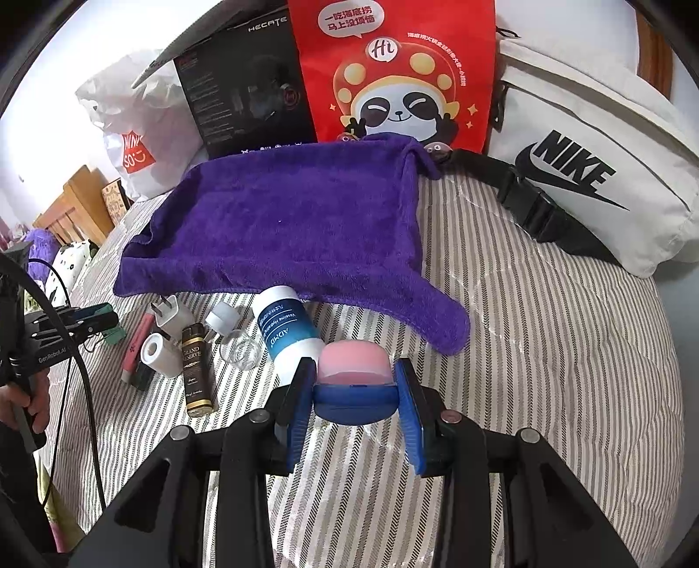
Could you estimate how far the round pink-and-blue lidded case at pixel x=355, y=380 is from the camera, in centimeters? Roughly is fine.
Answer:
11 cm
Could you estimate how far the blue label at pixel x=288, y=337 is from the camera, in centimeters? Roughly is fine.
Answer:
16 cm
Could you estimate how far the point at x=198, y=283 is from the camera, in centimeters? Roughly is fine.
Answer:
22 cm
